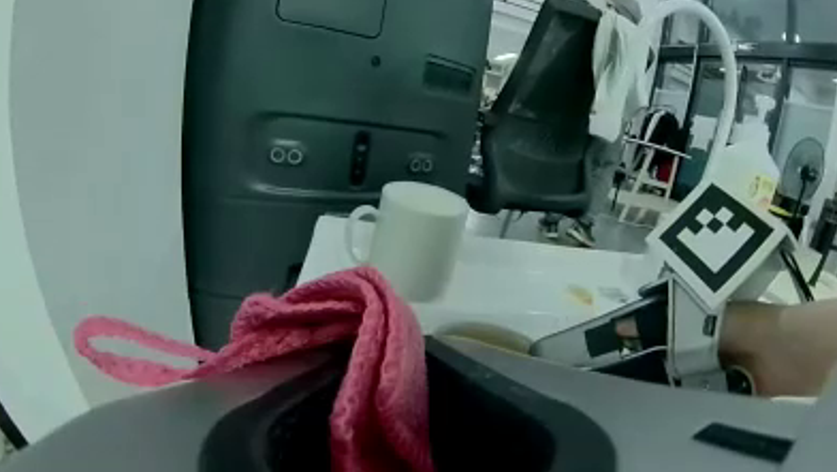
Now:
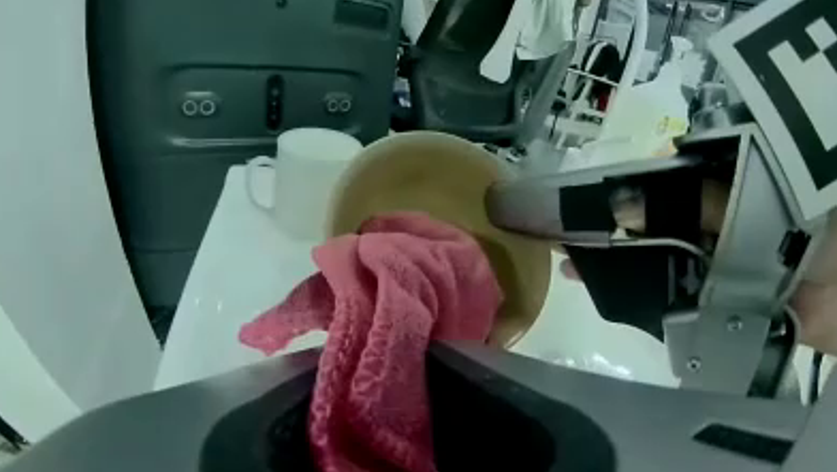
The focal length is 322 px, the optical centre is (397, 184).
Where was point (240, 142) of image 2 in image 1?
[322, 194]
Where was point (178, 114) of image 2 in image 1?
[265, 160]
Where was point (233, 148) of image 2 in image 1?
[314, 199]
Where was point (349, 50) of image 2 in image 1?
[434, 111]
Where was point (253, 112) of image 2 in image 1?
[337, 165]
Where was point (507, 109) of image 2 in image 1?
[577, 178]
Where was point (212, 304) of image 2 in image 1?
hidden
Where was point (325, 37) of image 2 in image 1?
[413, 97]
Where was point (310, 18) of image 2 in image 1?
[400, 77]
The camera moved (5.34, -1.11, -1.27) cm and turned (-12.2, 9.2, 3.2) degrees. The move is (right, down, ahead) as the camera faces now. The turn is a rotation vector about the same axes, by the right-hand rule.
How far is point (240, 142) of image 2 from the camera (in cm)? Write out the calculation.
Same point in image 1: (322, 194)
Lens distortion: too large to triangulate
Depth by eye ≈ 49.8 cm
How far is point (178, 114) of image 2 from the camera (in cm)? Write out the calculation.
Same point in image 1: (265, 160)
Lens distortion: too large to triangulate
Depth by eye ≈ 42.8 cm
